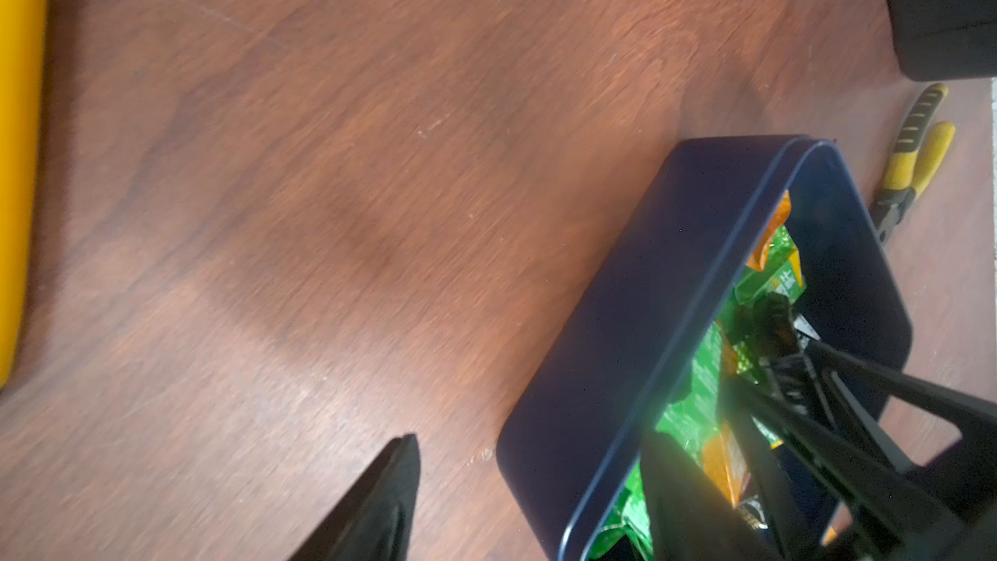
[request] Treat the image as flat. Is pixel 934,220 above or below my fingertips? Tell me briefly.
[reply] Pixel 934,220 appears above the fingertips in the image.
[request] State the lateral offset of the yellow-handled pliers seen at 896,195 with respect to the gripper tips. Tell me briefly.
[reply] 27.8 cm to the right, approximately.
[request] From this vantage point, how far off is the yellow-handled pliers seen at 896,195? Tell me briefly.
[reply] Roughly 29.0 cm.
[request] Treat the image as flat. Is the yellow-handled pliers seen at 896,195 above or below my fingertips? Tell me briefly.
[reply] In the image, the yellow-handled pliers seen at 896,195 is above the fingertips.
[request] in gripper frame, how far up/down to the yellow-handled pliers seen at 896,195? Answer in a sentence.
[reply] You'd move 2.1 cm down.
